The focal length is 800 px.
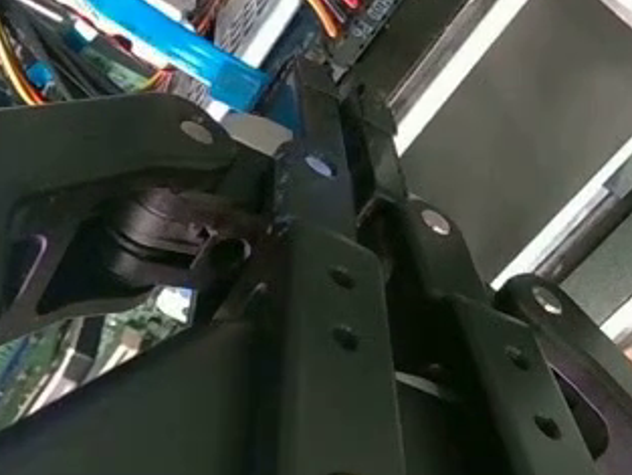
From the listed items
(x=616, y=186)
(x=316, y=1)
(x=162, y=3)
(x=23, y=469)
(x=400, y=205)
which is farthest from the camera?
(x=162, y=3)

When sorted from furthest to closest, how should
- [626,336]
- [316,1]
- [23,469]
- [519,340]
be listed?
[626,336]
[316,1]
[519,340]
[23,469]

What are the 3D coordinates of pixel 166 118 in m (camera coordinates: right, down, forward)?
(-0.021, -0.017, 0.113)

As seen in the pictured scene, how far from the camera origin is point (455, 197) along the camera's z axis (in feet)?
0.909

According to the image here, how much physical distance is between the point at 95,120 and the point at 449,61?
0.323 feet

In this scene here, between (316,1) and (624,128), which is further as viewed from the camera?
(624,128)

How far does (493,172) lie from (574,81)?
4.0 cm

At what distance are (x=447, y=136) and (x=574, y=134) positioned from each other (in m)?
0.088

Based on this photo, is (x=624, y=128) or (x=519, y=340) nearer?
(x=519, y=340)

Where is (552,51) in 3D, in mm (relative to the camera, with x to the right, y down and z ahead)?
(76, -60, 257)

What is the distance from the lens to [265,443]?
7.3 centimetres

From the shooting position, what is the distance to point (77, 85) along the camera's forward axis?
26.5 centimetres

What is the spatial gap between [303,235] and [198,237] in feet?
0.077

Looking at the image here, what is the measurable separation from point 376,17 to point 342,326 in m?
0.092

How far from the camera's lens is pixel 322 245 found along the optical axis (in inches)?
3.88

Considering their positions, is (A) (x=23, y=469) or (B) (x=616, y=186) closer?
(A) (x=23, y=469)

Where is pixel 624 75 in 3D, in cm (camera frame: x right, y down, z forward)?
(7.9, -4.2, 20.5)

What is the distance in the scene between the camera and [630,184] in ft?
0.602

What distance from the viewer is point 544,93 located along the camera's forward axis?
250 mm

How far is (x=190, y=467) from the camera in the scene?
0.238 ft

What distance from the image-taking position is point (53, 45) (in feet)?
0.856

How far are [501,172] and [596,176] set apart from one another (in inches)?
2.81

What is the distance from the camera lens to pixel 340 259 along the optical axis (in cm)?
9.8
